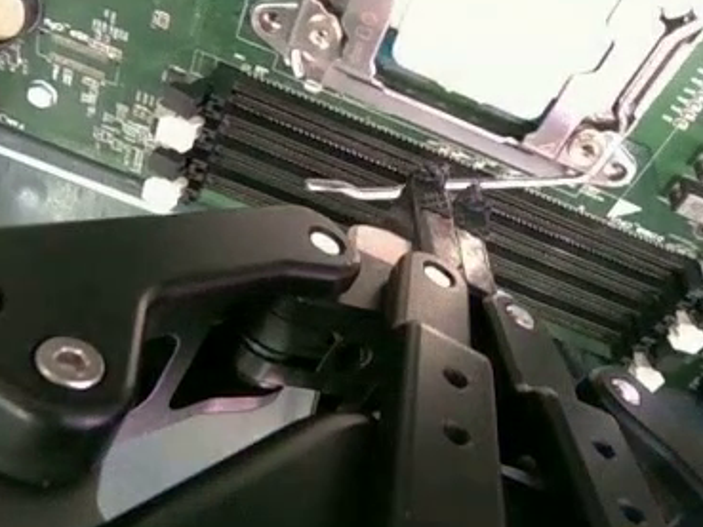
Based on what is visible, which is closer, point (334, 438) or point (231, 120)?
point (334, 438)

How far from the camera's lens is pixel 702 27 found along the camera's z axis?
16.1cm

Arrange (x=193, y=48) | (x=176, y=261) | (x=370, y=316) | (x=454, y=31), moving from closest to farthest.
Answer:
1. (x=176, y=261)
2. (x=370, y=316)
3. (x=454, y=31)
4. (x=193, y=48)

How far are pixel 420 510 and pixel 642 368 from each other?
0.551 ft

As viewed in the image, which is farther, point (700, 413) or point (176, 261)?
point (700, 413)

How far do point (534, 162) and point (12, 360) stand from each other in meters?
0.15

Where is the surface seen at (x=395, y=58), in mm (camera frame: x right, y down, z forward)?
(10, -47, 174)

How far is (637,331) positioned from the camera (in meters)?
0.22

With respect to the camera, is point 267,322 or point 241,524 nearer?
point 241,524

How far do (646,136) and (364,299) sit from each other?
10.7cm

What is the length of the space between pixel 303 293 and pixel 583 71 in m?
0.10

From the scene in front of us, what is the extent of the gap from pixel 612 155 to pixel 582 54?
34mm

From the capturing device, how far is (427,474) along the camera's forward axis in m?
0.07

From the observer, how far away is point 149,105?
0.20m

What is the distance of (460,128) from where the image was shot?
191 millimetres

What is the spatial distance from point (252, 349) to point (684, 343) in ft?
0.47

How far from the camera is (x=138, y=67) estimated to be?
0.643 feet

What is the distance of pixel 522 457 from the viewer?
97 millimetres

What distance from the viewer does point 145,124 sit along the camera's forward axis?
0.21 m

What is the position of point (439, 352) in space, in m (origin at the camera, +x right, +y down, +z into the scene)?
(0.011, 0.011, 0.095)

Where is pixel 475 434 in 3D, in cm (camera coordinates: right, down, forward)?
(1.4, 1.9, 8.3)

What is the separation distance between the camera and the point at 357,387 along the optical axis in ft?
0.36

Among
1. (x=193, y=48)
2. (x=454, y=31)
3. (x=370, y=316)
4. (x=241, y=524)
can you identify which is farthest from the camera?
(x=193, y=48)
